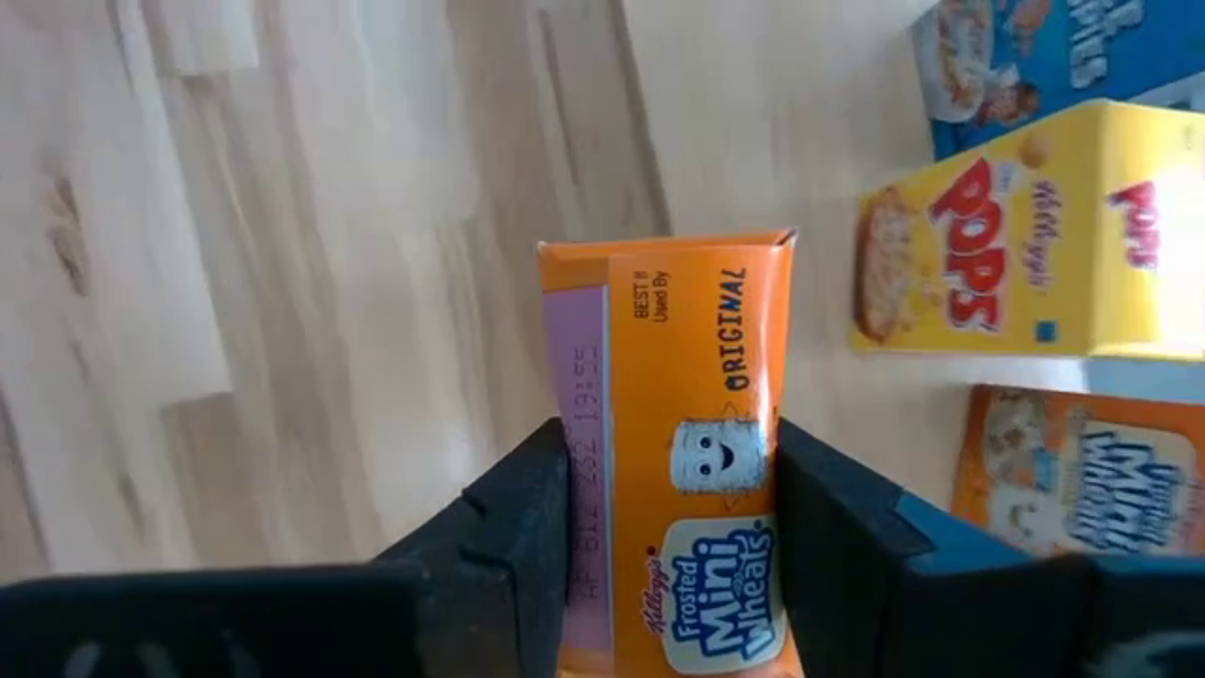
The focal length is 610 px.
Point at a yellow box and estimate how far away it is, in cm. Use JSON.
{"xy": [1030, 245], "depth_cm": 18.9}
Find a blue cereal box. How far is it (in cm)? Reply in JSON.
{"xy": [1019, 57], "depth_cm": 23.8}
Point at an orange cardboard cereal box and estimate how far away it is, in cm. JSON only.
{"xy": [667, 307], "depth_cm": 8.7}
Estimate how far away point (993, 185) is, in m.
0.20
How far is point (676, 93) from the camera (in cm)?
27.4
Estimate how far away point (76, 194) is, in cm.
27.0
